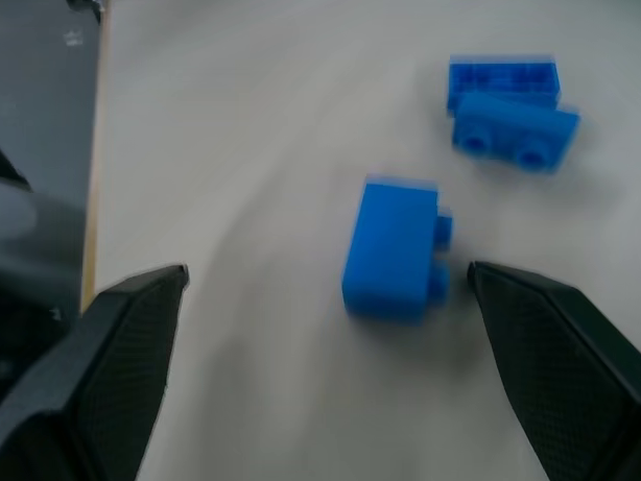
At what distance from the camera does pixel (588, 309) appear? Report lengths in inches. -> 2.7 inches
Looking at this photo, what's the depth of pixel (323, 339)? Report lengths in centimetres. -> 10.1 centimetres
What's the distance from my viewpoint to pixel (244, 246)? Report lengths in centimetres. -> 11.8 centimetres
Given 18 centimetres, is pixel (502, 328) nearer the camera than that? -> yes
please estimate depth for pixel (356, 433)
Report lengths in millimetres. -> 89 millimetres
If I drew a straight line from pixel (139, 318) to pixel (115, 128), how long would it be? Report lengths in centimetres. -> 11.7 centimetres
